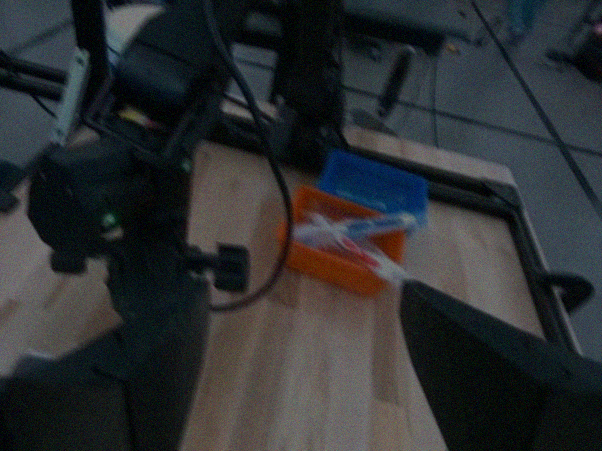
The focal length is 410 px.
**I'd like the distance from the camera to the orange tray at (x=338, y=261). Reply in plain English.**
The camera is 1.6 feet from the orange tray at (x=338, y=261).

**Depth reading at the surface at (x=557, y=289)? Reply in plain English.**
Somewhere near 1.9 feet.

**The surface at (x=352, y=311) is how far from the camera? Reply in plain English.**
About 1.6 feet from the camera.

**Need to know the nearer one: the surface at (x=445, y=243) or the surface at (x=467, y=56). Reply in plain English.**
The surface at (x=445, y=243) is closer to the camera.

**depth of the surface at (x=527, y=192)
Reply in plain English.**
It's 8.1 feet away.

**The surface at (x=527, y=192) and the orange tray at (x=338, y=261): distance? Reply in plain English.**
That's roughly 7.7 feet.

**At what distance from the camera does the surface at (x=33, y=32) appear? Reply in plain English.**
Maybe 8.4 feet.

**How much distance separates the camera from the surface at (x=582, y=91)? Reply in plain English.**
Approximately 12.6 feet.

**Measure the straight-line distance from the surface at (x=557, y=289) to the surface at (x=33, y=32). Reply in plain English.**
Around 10.5 feet.

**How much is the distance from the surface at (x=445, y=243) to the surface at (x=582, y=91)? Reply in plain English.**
About 13.5 feet.

